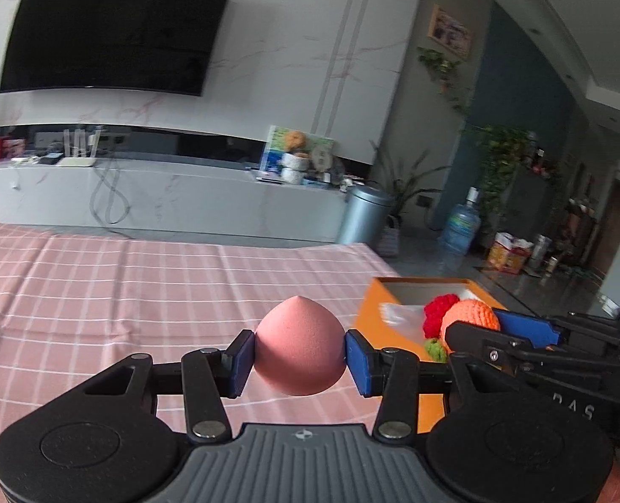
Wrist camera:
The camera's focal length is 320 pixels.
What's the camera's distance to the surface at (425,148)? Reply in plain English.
The surface at (425,148) sits 2.21 m from the camera.

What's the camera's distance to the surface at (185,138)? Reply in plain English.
The surface at (185,138) sits 1.56 m from the camera.

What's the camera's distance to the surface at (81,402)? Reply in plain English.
The surface at (81,402) sits 0.06 m from the camera.

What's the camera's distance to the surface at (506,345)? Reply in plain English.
The surface at (506,345) sits 0.13 m from the camera.

